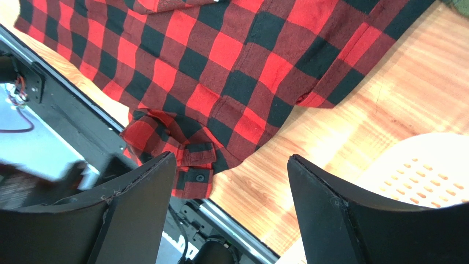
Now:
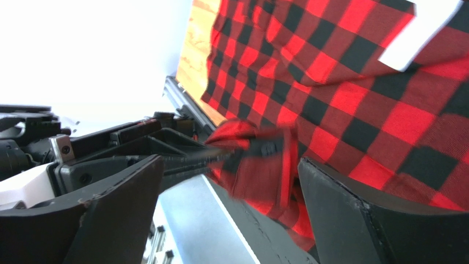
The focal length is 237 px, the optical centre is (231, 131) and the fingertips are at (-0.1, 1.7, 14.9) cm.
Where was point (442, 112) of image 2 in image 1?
[246, 41]
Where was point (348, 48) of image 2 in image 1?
out of view
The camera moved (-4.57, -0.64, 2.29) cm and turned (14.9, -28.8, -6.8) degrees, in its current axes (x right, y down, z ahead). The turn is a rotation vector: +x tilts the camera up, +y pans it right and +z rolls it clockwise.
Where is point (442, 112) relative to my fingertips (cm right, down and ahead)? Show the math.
Match in image 1: (246, 41)
Lens distortion: small
With the camera's turn undone = (246, 41) rotated by (-14.9, 28.8, 6.8) degrees = (385, 108)
Disparity in x = 385 − 442 = -57 px
Pixels from centre = 385 − 231 = 154 px
Depth = (focal length × move right − pixels from centre × move ahead) ÷ disparity = (237 × (-4.57) − 154 × 2.29) ÷ (-57) = (-1083.09 − 352.66) ÷ (-57) = -1435.75 ÷ (-57) = 25.2 cm
Right of the camera ≈ 22.8 cm
Down from the camera ≈ -2.1 cm
From the fingertips = (right, down, depth) − fingertips = (22.8, -2.1, 25.2) − (-0.1, 1.7, 14.9) = (22.9, -3.8, 10.3) cm
Between the fingers? no
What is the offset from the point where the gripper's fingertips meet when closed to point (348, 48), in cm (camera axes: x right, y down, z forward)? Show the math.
Match in image 1: out of view, so can't triangulate
Depth ≈ 30.7 cm
Right of the camera ≈ 15.3 cm
Down from the camera ≈ -10.9 cm
From the fingertips = (right, down, depth) − fingertips = (15.3, -10.9, 30.7) − (-0.1, 1.7, 14.9) = (15.4, -12.6, 15.8) cm
Between the fingers? no
